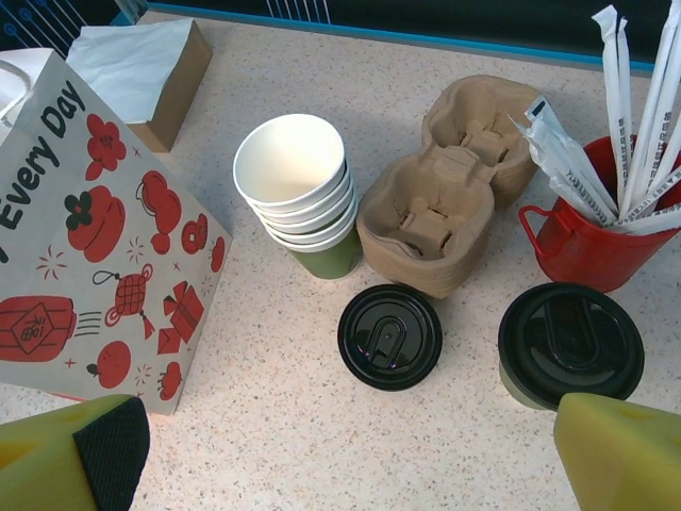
So is the lid near (388, 329) left of the fingers, or right of them?
right
how far is the red cup near (580, 252) in front of gripper along the direction its pointing
Measure in cm.
24.1
Would the gripper have to move left or right to meet the red cup near (580, 252)?
right
Along the approach direction, how far must the gripper still advance to reach the lid near (388, 329)? Measure in cm.
24.0
